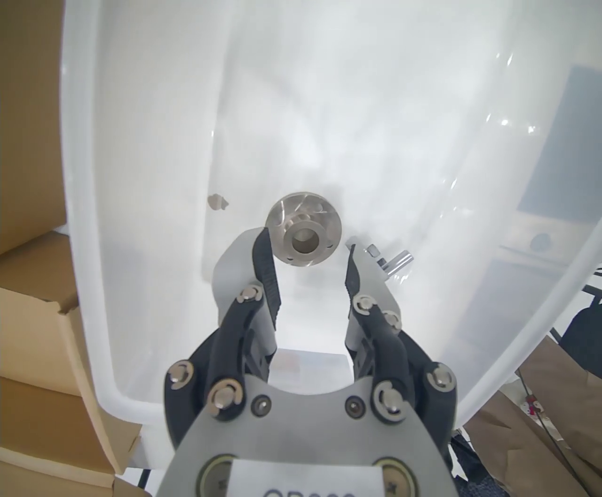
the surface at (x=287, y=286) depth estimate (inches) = 7.6
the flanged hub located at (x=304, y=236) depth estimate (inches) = 6.1
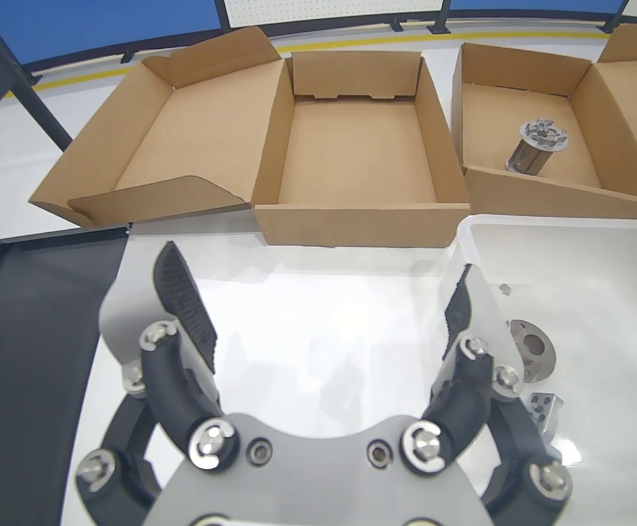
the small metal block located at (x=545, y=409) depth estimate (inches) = 9.3
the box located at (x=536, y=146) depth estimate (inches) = 13.2
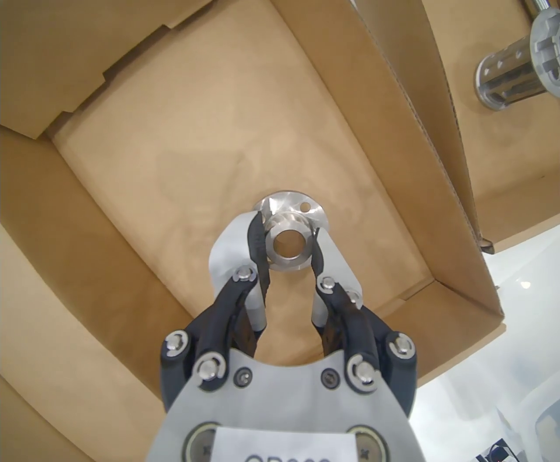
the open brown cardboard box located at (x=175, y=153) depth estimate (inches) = 6.2
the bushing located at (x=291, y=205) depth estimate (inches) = 5.8
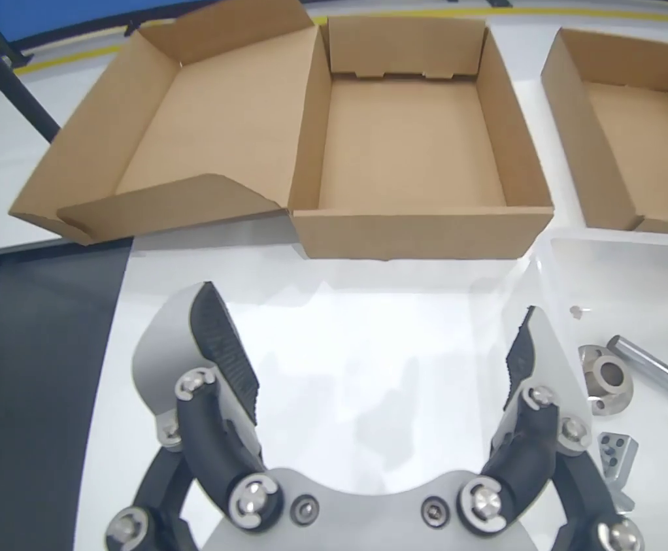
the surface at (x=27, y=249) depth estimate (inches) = 14.9
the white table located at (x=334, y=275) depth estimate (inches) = 11.8
